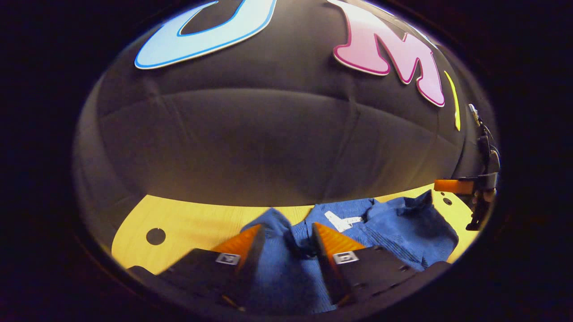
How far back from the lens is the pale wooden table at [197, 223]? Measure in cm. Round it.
~24 centimetres

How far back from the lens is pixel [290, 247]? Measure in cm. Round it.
~21 centimetres

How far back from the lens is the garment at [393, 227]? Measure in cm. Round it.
~21 centimetres

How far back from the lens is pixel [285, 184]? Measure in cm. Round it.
~24 centimetres

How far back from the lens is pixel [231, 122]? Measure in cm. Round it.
~17 centimetres

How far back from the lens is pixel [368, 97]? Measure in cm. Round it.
~17 centimetres

